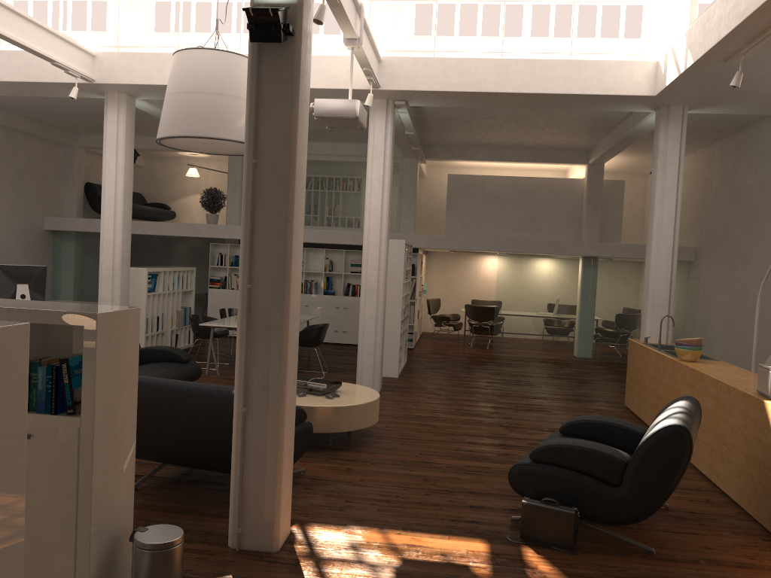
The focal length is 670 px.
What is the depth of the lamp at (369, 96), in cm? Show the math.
Opposite edges: (372, 83), (365, 105)
Physical span: about 34.8 cm
Span in the image = sqrt((372 - 365)^2 + (105 - 83)^2) = 23 px
Depth = focal length * physical span / span in the image = 670 * 34.8 / 23 = 1013.7 cm
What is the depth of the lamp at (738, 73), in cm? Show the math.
Opposite edges: (742, 56), (732, 87)
Physical span: about 39.1 cm
Span in the image = sqrt((742 - 732)^2 + (87 - 56)^2) = 33 px
Depth = focal length * physical span / span in the image = 670 * 39.1 / 33 = 793.8 cm
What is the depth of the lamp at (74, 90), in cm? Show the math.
Opposite edges: (77, 78), (69, 97)
Physical span: about 32.7 cm
Span in the image = sqrt((77 - 69)^2 + (97 - 78)^2) = 21 px
Depth = focal length * physical span / span in the image = 670 * 32.7 / 21 = 1043.3 cm
